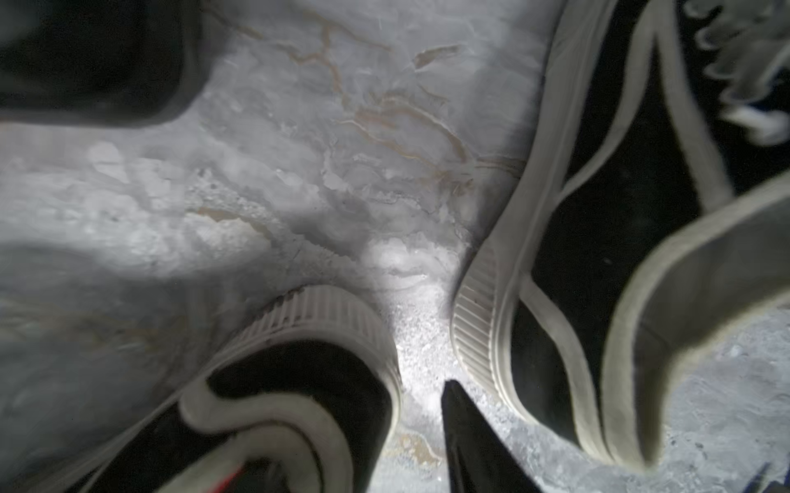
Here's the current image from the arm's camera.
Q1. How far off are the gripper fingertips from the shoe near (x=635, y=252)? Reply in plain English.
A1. The separation between the fingertips and the shoe near (x=635, y=252) measures 3.6 in.

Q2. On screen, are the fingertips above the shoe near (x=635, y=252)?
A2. No.

